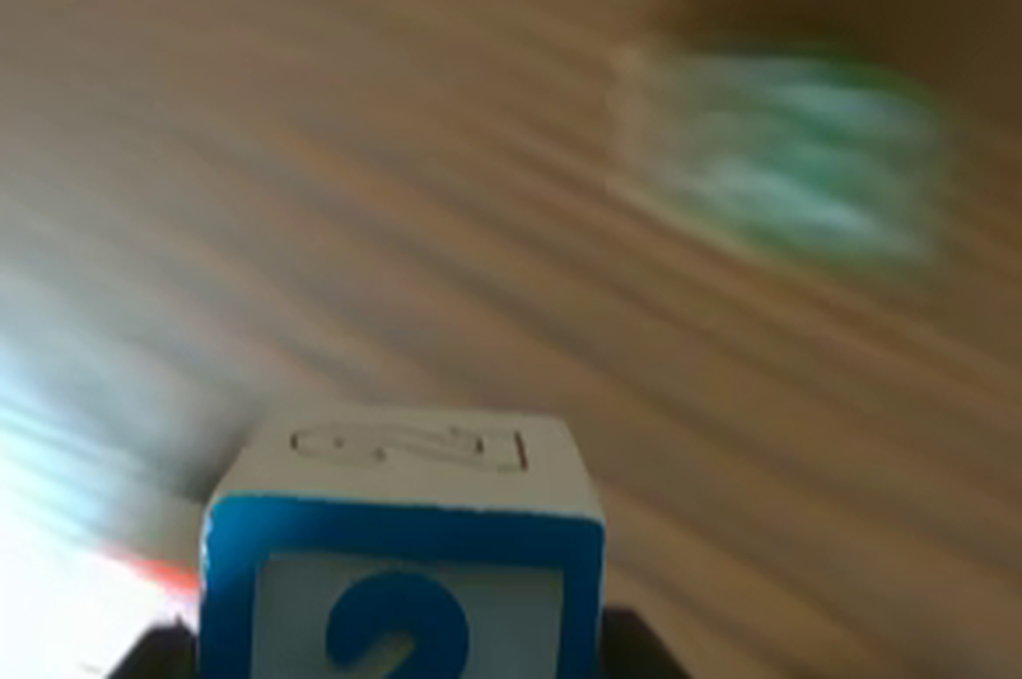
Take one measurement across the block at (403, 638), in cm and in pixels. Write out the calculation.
Physical size ≈ 2.9 cm
Edges: (201, 624), (592, 651)
Apparent size = √((592 - 201)² + (651 - 624)²) = 392 px
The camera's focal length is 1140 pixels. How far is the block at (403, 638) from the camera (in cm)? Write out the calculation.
Depth = focal length × physical size / apparent size = 1140 × 2.9 / 392 = 8.4 cm
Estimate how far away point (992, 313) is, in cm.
21.9
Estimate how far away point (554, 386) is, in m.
0.226
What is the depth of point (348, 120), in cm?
21.8
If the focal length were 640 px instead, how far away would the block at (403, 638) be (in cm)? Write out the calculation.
Depth = focal length × physical size / apparent size = 640 × 2.9 / 392 = 4.7 cm
